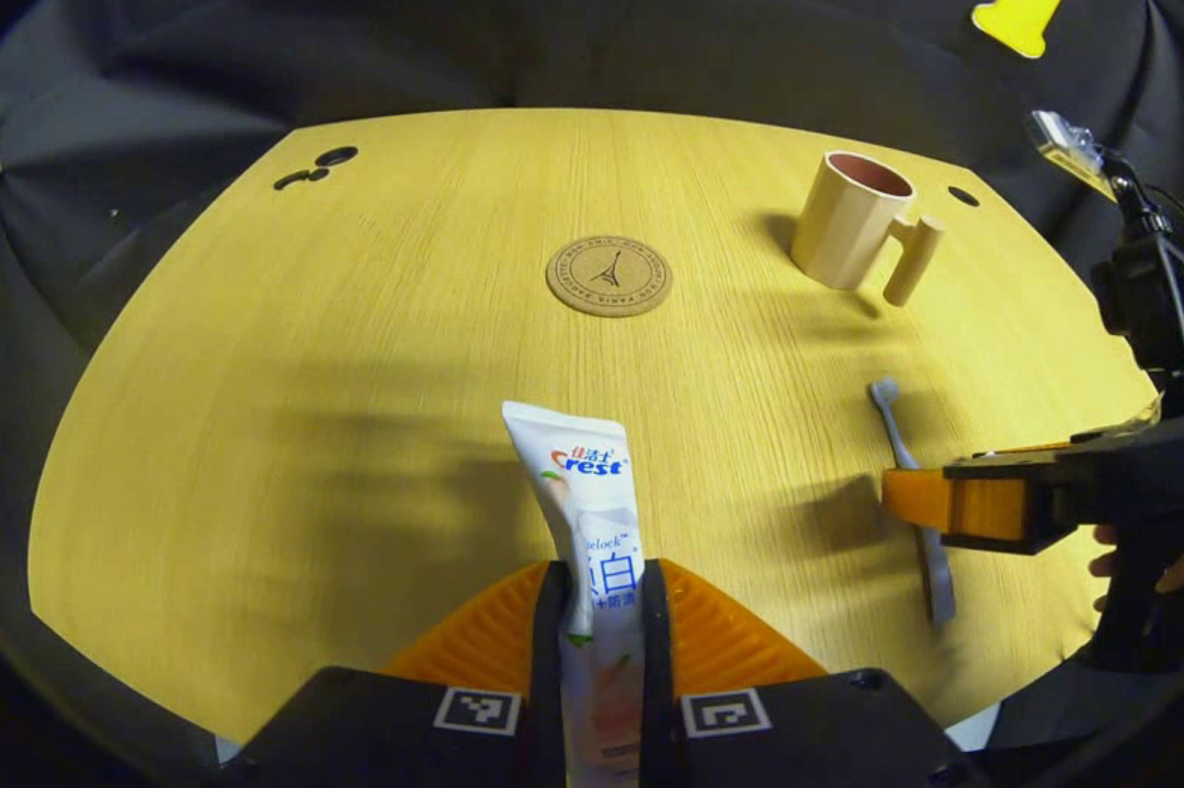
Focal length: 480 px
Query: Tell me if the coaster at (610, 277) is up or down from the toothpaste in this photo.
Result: Up.
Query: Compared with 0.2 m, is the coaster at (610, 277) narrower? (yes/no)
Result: Yes.
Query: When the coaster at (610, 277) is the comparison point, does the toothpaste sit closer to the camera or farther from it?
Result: Closer.
